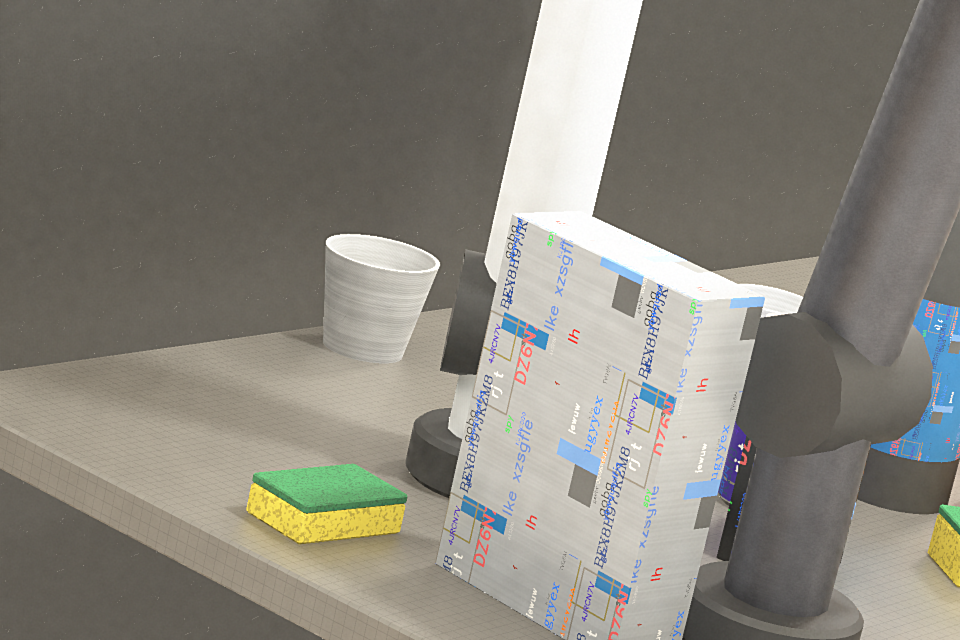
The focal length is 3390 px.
The box at pixel (597, 430) vs the cup at pixel (373, 295): is the first one nearer the camera? Return a boolean.
True
Could you estimate how far the sponge at pixel (326, 503) is from the camera?
209 cm.
I'd like the distance from the camera to the spot at (905, 443).
239 cm.
